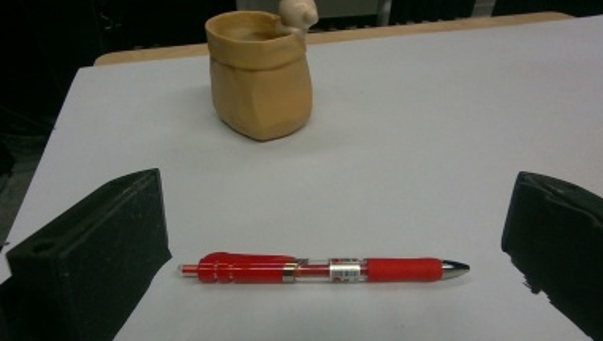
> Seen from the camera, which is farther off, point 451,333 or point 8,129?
Point 8,129.
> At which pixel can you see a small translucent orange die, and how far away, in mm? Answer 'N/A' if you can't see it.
N/A
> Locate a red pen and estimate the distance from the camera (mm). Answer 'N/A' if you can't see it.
322,270, 178 mm
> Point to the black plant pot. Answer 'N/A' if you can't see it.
N/A
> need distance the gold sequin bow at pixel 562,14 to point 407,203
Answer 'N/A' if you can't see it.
N/A
